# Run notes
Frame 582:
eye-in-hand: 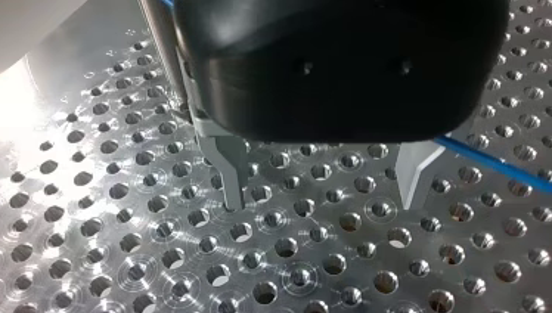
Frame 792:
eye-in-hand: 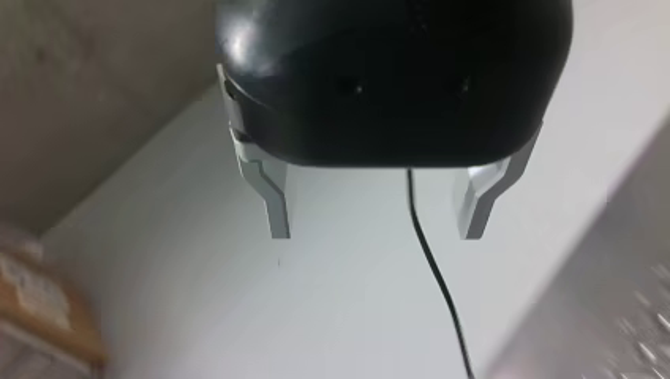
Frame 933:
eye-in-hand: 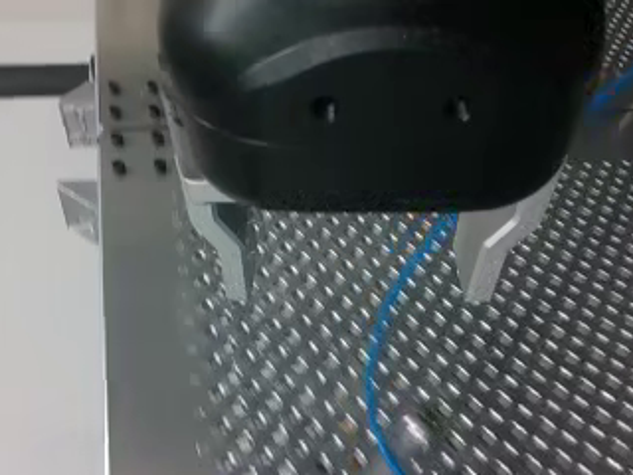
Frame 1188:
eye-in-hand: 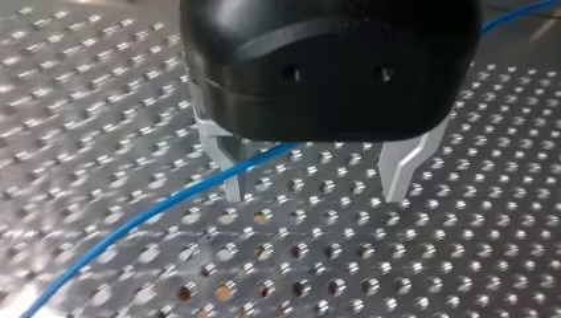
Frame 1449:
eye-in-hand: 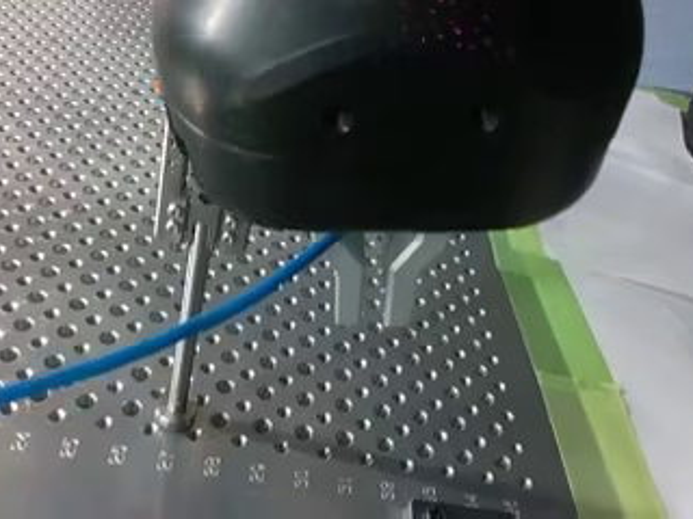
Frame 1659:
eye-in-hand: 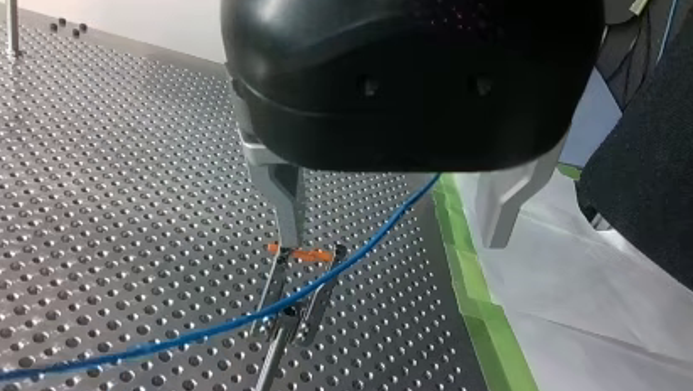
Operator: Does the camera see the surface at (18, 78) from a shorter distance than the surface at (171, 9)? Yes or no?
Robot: Yes
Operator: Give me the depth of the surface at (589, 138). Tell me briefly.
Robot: Its depth is about 104.3 centimeters.
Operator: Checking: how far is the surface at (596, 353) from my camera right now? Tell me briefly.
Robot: 51.0 centimeters from the camera.
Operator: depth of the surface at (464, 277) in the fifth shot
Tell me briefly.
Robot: Roughly 43.8 centimeters.
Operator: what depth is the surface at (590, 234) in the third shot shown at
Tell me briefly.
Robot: 47.6 centimeters or so.
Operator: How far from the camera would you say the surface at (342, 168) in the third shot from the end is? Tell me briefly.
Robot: Somewhere near 25.5 centimeters.
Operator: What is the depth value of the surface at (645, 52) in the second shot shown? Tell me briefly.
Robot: Its depth is about 40.3 centimeters.
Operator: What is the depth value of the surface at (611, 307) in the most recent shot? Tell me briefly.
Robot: 60.3 centimeters.
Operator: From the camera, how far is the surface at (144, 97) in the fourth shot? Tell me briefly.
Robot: Close to 24.6 centimeters.
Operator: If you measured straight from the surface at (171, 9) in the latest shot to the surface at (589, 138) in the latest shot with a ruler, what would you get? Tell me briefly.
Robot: Somewhere around 96.9 centimeters.
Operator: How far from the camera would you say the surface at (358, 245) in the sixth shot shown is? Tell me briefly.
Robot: That's 53.2 centimeters.
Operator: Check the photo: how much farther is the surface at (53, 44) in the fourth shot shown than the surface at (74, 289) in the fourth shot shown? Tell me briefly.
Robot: 5.4 centimeters farther.
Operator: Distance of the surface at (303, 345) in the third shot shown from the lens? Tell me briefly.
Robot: Maybe 37.6 centimeters.
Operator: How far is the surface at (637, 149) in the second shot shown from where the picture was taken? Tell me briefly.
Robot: Its depth is about 34.3 centimeters.
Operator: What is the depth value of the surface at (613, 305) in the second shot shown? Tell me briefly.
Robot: Maybe 27.9 centimeters.
